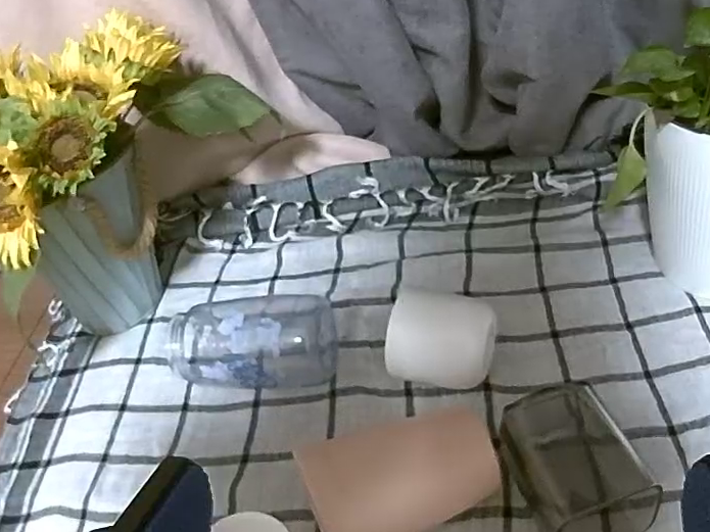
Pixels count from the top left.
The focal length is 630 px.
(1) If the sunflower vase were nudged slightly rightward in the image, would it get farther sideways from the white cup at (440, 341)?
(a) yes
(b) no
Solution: (b) no
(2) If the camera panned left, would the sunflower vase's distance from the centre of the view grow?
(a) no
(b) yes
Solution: (a) no
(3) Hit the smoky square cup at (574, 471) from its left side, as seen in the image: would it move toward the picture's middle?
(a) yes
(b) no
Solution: (b) no
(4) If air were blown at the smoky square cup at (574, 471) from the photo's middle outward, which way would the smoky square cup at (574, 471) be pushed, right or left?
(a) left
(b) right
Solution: (b) right
